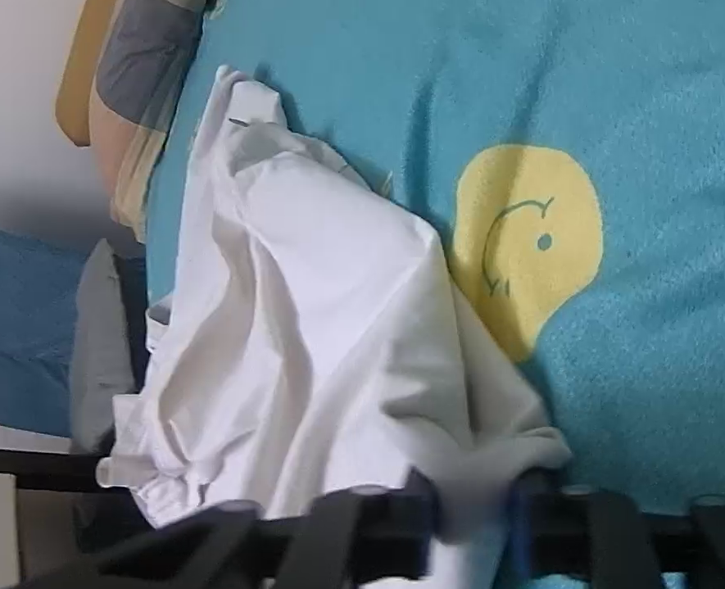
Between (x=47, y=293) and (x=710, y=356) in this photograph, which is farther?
(x=47, y=293)

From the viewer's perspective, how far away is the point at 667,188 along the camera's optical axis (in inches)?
5.67

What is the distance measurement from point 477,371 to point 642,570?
0.09 metres

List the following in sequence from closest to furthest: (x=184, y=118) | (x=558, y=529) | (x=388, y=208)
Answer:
(x=558, y=529)
(x=388, y=208)
(x=184, y=118)

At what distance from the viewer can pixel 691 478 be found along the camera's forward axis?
0.401 feet

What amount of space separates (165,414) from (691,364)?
244 millimetres

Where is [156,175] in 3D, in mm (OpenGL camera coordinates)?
(-268, 152, -745)

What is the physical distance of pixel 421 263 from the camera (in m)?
0.18

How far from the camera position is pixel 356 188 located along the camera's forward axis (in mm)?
226

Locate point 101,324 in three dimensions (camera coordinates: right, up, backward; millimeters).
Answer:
(-462, -48, -1004)

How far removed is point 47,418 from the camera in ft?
4.99

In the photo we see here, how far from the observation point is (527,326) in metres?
0.17

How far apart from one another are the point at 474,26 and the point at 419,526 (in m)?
0.20

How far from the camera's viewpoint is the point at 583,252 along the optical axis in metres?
0.16

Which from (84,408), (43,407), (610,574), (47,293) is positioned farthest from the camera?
(43,407)

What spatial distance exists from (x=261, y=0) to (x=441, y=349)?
17.95 inches

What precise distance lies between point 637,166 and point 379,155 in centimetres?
13.2

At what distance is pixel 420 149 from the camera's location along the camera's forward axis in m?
0.23

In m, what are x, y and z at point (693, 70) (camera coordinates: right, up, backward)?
(0.090, 0.065, -0.144)

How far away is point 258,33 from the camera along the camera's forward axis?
0.48 m

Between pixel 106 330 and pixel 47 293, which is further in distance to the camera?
pixel 47 293

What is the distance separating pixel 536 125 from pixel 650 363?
0.296ft
